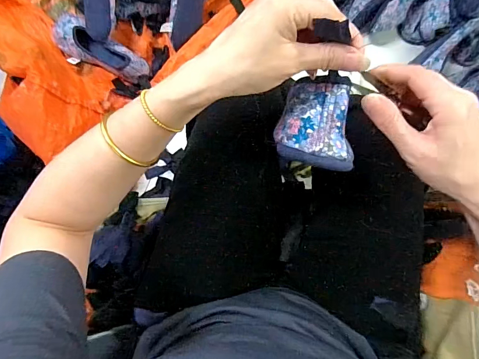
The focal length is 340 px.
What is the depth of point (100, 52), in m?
0.802
